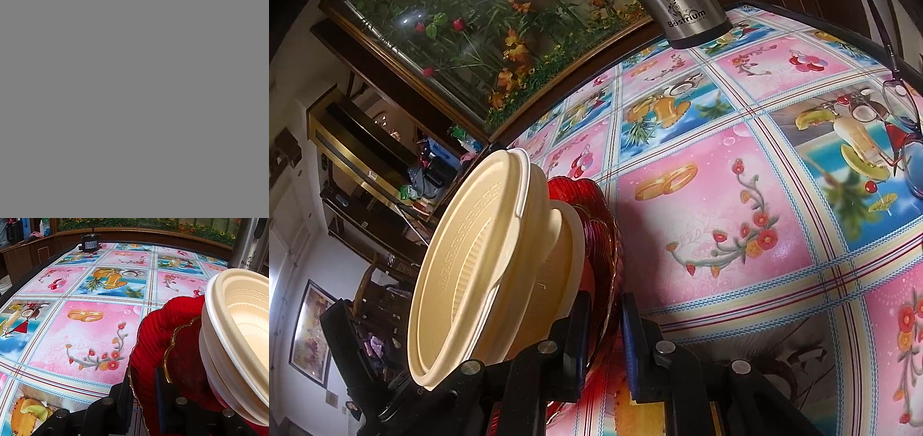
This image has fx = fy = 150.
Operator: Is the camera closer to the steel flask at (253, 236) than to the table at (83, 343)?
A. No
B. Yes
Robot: A. No
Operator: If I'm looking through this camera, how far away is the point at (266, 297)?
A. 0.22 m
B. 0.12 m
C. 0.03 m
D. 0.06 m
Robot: B. 0.12 m
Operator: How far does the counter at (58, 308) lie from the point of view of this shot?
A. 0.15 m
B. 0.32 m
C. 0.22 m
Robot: C. 0.22 m
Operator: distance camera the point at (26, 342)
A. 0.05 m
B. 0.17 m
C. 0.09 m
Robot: B. 0.17 m
